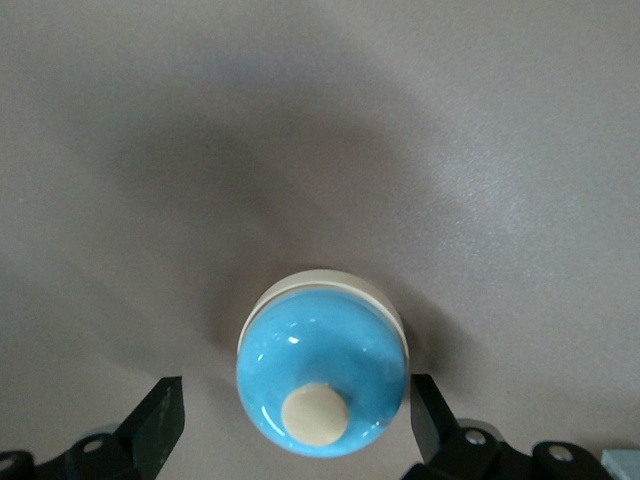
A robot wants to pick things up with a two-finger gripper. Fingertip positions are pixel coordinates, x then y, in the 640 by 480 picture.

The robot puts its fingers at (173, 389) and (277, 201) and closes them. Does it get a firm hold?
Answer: No

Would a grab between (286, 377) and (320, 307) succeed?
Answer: No

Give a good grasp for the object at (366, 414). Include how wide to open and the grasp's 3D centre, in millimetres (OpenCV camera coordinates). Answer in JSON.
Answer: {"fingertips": [[209, 329], [434, 368]], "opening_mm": 81, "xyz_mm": [-1, 38, 138]}

